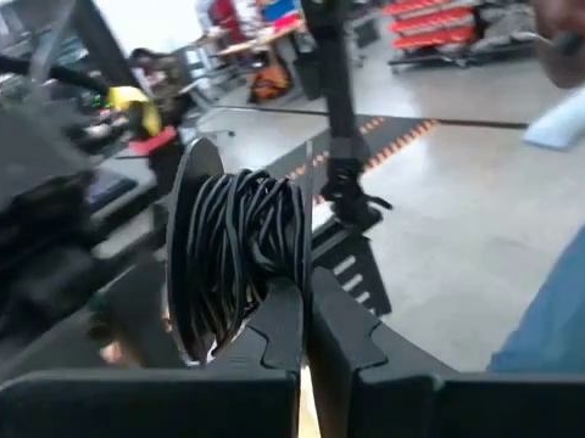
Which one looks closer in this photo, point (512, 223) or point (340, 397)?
point (340, 397)

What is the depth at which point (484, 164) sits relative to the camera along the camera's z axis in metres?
2.091

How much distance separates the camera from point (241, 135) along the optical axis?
4085 millimetres

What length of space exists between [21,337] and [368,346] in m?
0.145

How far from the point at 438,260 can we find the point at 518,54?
2284 mm

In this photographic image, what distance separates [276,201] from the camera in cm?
12.1

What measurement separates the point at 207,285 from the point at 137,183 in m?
0.902

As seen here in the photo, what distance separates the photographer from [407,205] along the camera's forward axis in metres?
2.049

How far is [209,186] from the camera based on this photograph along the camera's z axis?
0.414 ft

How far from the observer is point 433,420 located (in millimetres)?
43

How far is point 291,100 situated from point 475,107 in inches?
83.58

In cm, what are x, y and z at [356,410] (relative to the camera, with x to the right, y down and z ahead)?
(1.0, 3.2, 6.5)

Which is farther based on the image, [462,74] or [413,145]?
[462,74]

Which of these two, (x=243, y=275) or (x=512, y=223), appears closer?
(x=243, y=275)

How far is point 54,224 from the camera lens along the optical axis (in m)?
0.143

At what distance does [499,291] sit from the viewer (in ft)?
4.581

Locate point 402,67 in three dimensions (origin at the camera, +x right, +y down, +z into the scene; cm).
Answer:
(110.8, -153.6, 407.3)

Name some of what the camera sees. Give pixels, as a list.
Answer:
- coil (256, 303)
